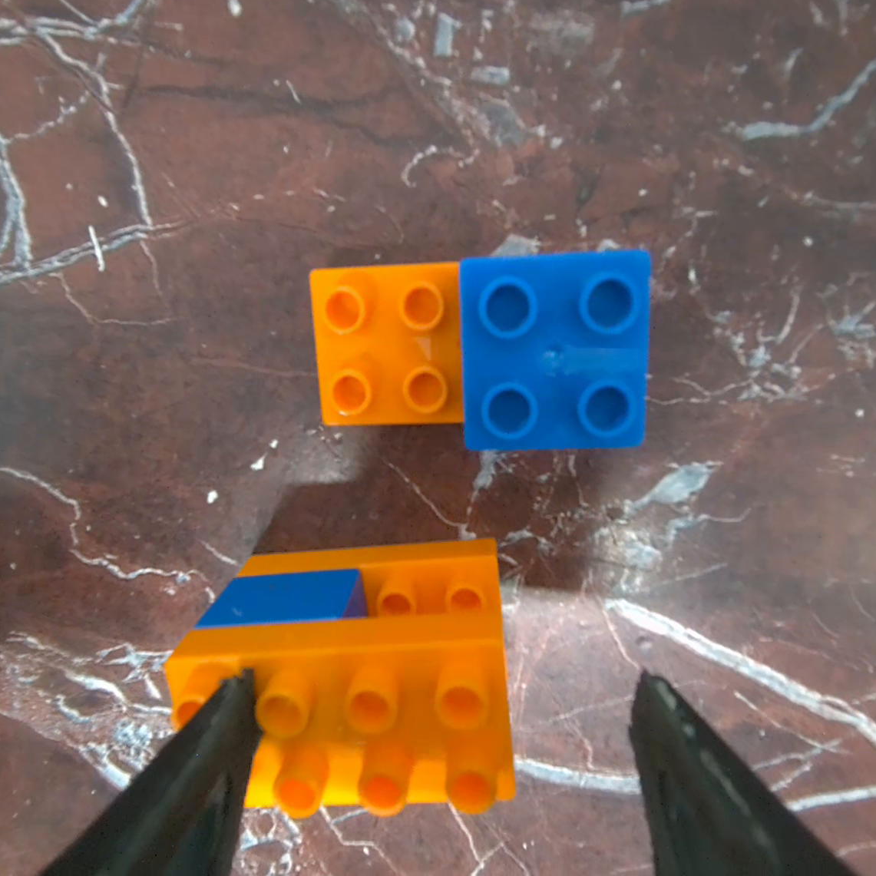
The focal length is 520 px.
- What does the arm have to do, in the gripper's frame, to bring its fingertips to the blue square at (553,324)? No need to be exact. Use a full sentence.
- Move the gripper 2 cm right, 6 cm up and 2 cm forward.
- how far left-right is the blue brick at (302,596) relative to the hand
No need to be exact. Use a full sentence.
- With respect to the gripper tips, the lateral displacement of the blue brick at (302,596) is 3 cm left.
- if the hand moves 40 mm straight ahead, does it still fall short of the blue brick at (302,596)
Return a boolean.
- False
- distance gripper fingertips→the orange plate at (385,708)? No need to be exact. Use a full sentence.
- From the fingertips, the distance to the orange plate at (385,708) comes to 1 cm.
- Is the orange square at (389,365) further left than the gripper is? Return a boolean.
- True
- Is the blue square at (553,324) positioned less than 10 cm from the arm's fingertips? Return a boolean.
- True
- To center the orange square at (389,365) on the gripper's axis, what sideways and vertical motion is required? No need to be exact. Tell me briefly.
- Go 1 cm left and 5 cm up.
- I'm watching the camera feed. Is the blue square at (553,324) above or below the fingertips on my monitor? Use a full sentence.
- In the image, the blue square at (553,324) is above the fingertips.
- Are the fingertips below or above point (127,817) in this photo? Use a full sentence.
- In the photo, the fingertips are above point (127,817).
